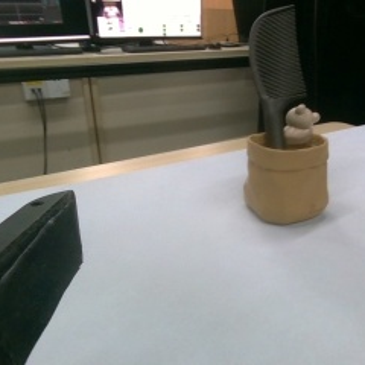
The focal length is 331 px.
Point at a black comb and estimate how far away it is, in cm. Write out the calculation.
Pixel: (279, 68)
Edges: (255, 80), (301, 74)
Apparent size = √((301 - 255)² + (80 - 74)²) = 46 px
Actual size ≈ 5.0 cm
Depth = focal length · actual size / apparent size = 331 · 5.0 / 46 = 36.0 cm
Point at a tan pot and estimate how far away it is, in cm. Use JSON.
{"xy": [286, 179], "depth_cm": 30.0}
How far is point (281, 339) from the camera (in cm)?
20.5
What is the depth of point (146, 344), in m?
0.202
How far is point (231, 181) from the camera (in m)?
0.411
